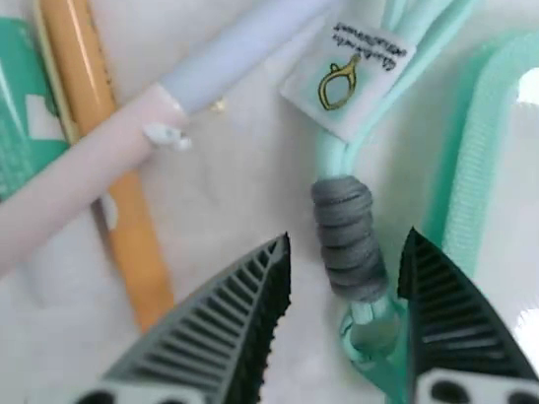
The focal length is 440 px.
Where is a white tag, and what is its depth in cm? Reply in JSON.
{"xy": [353, 66], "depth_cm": 12.3}
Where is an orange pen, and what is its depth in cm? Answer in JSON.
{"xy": [73, 43], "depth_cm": 11.0}
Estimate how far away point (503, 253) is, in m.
0.146
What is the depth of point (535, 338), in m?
0.152
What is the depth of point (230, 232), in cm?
13.5
